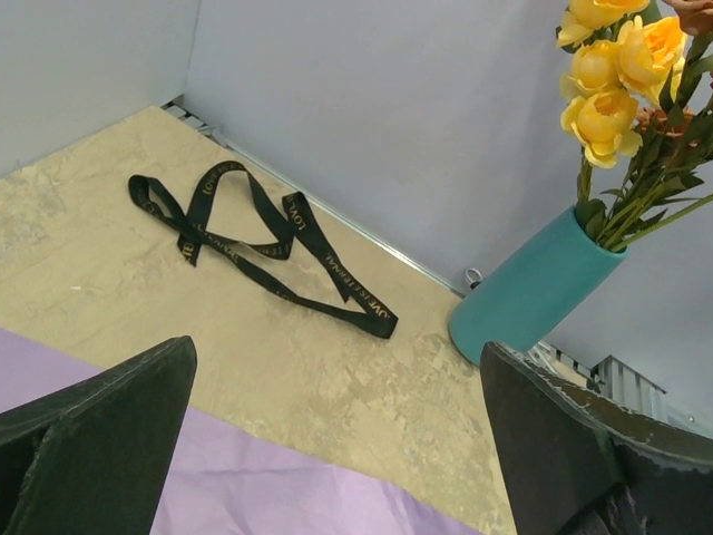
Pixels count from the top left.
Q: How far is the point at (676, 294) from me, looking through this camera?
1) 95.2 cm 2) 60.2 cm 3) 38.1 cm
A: 2)
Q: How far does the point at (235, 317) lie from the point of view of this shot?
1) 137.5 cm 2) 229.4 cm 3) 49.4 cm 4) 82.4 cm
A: 3)
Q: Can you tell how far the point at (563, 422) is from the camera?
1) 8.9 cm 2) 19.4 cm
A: 1)
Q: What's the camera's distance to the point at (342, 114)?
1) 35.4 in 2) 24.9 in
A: 2)
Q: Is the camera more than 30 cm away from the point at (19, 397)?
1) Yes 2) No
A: 1)
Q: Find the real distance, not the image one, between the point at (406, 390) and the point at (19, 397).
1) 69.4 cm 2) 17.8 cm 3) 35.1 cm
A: 3)
